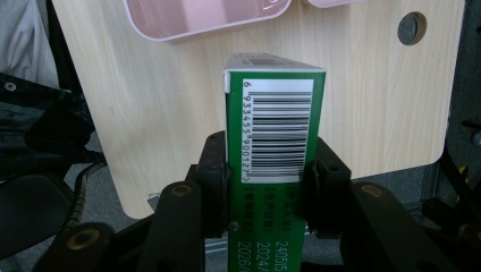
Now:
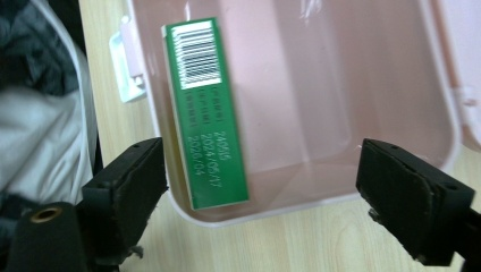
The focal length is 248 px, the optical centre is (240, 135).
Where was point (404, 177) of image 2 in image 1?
on the gripper
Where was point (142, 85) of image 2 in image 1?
out of view
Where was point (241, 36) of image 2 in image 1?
out of view
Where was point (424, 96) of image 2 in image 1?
out of view
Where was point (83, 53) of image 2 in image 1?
out of view
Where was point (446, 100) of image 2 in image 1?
out of view
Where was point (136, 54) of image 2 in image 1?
out of view
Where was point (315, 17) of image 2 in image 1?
out of view
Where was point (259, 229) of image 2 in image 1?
[194, 82]
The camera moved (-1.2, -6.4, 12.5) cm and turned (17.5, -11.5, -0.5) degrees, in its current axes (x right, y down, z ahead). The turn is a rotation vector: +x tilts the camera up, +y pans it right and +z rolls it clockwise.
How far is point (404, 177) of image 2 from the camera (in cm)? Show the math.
Same point in image 1: it moves with the camera, so can't triangulate
Depth ≈ 7.2 cm
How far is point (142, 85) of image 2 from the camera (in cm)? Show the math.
Same point in image 1: out of view, so can't triangulate
Depth ≈ 14.8 cm
